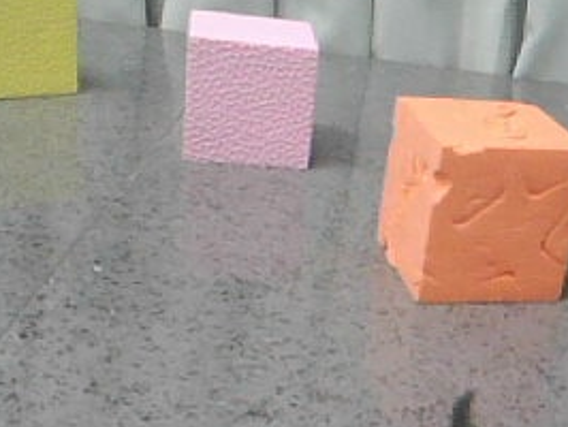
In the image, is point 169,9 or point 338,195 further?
point 169,9

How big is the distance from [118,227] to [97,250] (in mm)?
25

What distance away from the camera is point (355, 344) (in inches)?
13.86

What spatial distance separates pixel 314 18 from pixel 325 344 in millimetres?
441

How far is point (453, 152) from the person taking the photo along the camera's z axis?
1.199ft

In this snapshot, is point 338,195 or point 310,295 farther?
point 338,195

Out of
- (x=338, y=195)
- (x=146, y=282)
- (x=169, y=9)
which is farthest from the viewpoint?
(x=169, y=9)

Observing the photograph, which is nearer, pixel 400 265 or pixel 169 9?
pixel 400 265

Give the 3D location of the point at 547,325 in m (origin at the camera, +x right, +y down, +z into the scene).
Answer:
(0.097, 0.041, 0.377)

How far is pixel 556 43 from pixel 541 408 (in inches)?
18.03

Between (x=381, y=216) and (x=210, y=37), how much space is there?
4.89 inches

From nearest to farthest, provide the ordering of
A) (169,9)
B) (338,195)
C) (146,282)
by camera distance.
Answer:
1. (146,282)
2. (338,195)
3. (169,9)

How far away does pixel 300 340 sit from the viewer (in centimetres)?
35.3

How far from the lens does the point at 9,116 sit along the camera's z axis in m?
0.548

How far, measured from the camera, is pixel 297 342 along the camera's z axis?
0.351 m

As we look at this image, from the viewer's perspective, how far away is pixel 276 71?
0.497 m

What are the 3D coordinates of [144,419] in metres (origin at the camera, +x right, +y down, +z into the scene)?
(-0.039, 0.058, 0.302)

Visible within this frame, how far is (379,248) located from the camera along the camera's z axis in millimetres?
430

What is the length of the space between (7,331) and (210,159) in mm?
187

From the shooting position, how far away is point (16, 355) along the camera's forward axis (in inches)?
13.03

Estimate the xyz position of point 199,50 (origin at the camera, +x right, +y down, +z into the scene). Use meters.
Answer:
(-0.038, -0.074, 0.493)

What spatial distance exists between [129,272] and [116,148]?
0.138 meters

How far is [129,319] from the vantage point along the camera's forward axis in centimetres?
35.7
